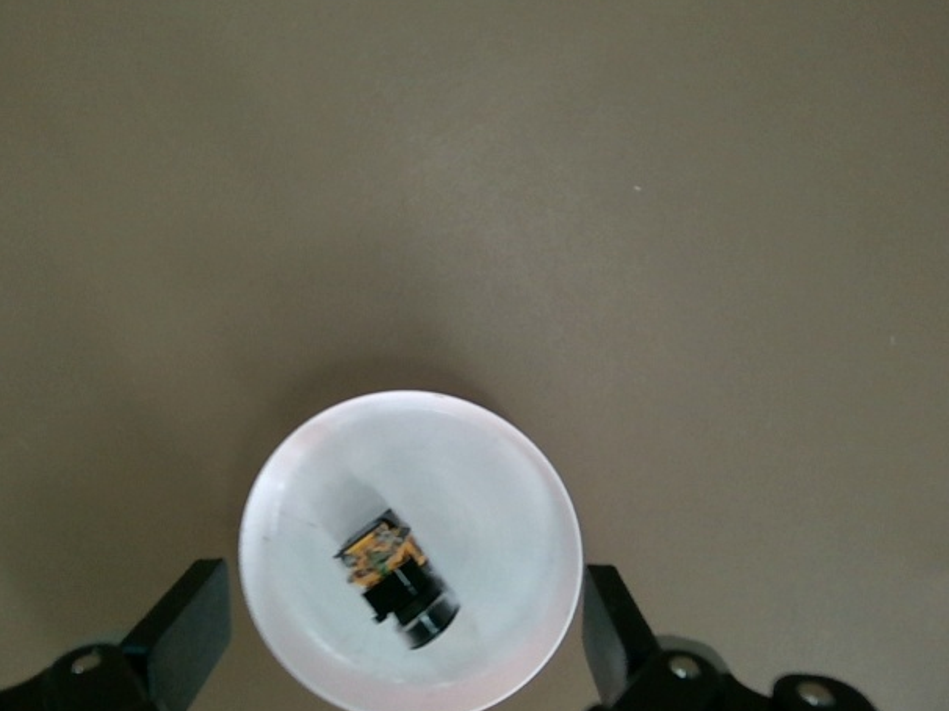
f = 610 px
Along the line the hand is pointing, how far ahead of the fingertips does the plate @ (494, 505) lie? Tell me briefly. Still 0.167 meters.
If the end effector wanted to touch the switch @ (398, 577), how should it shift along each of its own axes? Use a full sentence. It's 0.015 meters to the left, 0.070 meters down and 0.140 meters forward.
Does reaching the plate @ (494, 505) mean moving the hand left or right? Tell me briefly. Right, I think.
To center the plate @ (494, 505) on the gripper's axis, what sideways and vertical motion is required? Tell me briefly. You'd move 0.036 meters to the right and 0.041 meters down.
